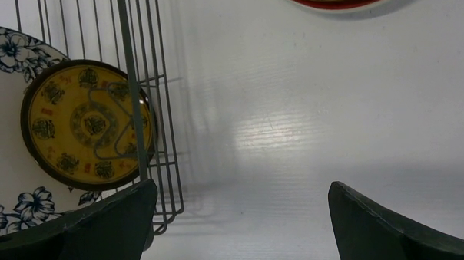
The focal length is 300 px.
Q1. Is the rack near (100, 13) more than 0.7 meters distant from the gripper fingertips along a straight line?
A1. no

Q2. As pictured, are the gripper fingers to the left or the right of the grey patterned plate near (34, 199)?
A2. right

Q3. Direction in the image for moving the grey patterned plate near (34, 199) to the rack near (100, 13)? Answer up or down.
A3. up

